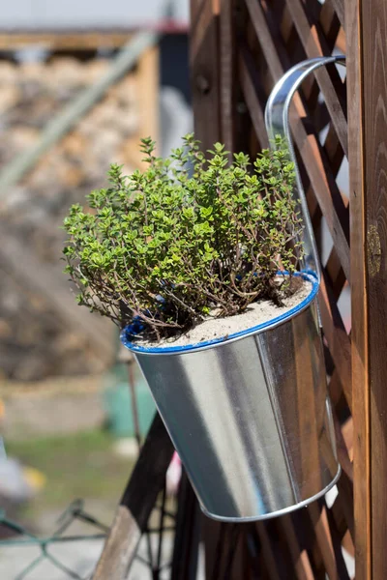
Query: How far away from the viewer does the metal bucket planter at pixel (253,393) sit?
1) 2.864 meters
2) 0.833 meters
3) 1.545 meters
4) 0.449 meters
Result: 2
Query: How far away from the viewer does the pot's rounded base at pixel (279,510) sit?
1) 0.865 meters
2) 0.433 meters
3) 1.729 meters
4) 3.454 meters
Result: 1
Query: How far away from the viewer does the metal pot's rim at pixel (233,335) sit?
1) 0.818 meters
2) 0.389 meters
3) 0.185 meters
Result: 1
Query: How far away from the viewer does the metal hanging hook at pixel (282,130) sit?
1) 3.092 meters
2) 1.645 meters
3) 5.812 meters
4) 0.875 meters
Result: 4
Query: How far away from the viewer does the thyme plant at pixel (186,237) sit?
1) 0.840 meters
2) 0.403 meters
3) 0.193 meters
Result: 1
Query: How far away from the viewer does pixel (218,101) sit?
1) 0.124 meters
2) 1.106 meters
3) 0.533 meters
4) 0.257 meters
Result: 2
